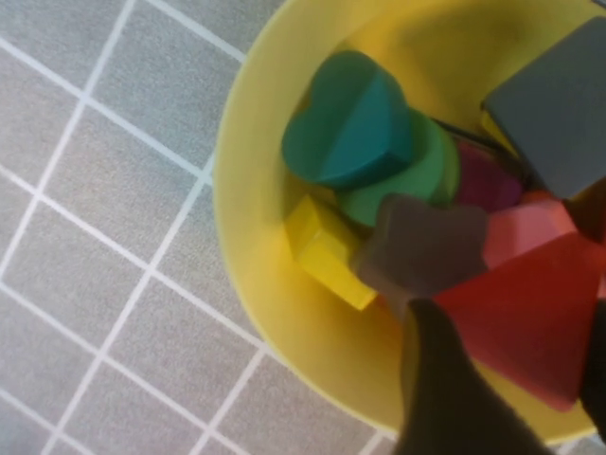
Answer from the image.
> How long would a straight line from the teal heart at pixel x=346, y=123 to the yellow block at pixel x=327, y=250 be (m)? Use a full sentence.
In the real scene, the teal heart at pixel x=346, y=123 and the yellow block at pixel x=327, y=250 are separated by 0.032 m, point to point.
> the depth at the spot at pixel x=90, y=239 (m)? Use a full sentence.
From where the picture was taken, the spot at pixel x=90, y=239 is about 0.202 m away.
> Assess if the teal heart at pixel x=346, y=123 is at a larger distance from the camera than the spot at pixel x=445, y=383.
yep
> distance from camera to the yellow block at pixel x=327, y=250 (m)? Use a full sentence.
The distance between the lens and the yellow block at pixel x=327, y=250 is 0.145 m.
